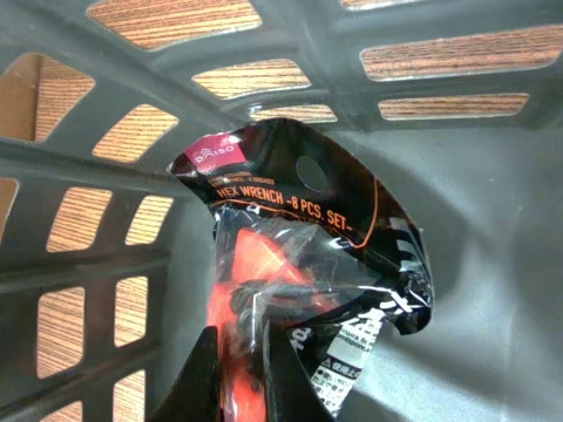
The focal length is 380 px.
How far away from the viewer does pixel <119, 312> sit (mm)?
103
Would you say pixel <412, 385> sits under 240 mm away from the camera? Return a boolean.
True
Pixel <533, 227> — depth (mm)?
100
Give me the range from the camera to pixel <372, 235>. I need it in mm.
94
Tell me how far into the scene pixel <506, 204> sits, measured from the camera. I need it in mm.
102
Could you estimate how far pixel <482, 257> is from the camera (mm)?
105
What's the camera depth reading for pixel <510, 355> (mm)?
103
